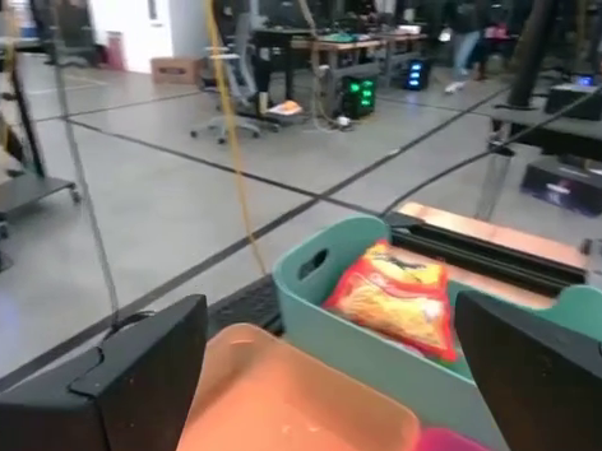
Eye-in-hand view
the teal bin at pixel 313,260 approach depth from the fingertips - 0.311 metres
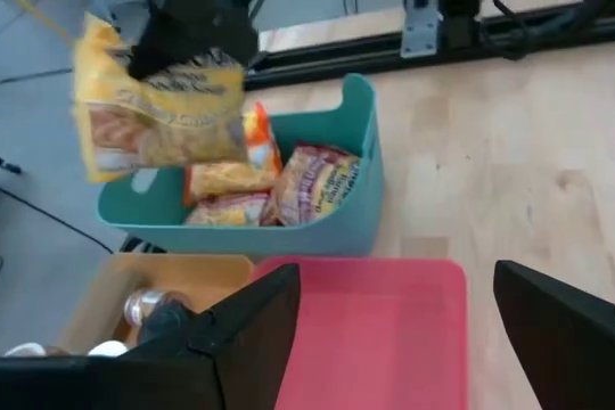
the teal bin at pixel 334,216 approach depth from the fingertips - 0.166 metres
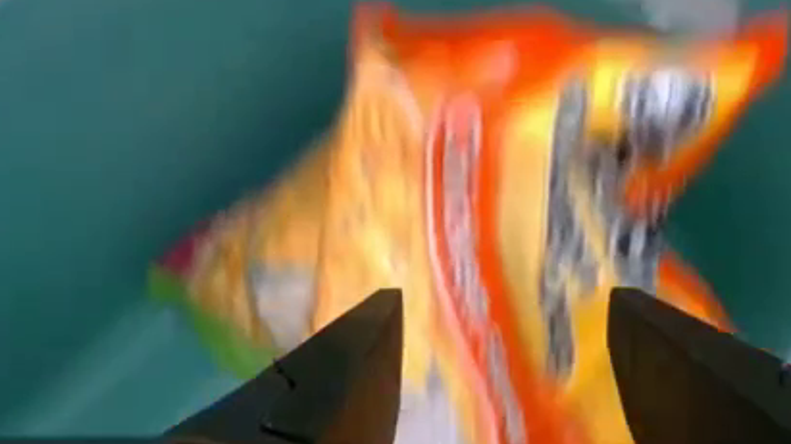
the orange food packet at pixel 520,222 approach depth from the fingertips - 0.033 metres
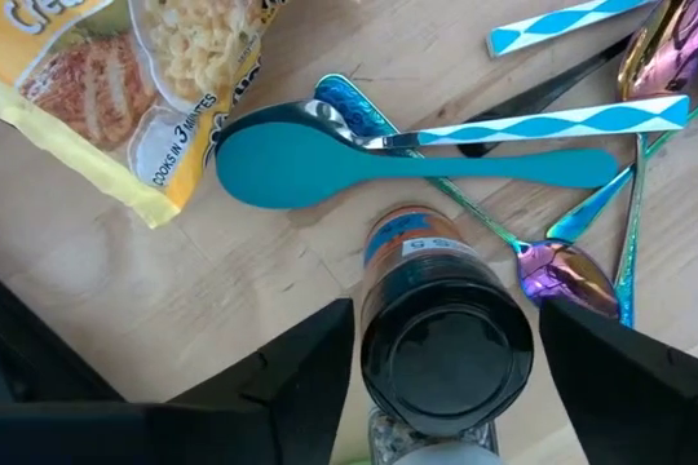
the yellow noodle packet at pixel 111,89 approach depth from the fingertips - 0.046 metres
